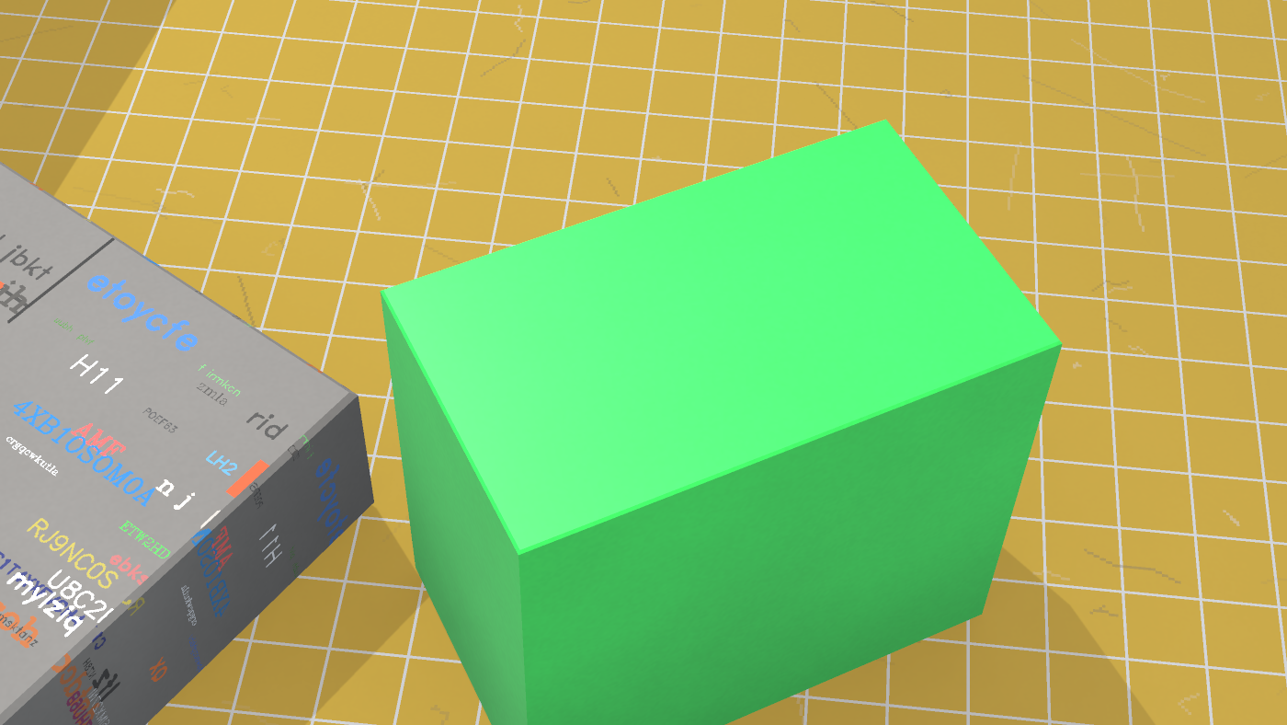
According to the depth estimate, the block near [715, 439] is 22.0 cm from the camera.
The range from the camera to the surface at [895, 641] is 27.1 cm.
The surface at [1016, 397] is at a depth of 23.5 cm.
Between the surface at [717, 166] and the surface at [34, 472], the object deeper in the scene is the surface at [717, 166].
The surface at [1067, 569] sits 28.3 cm from the camera.
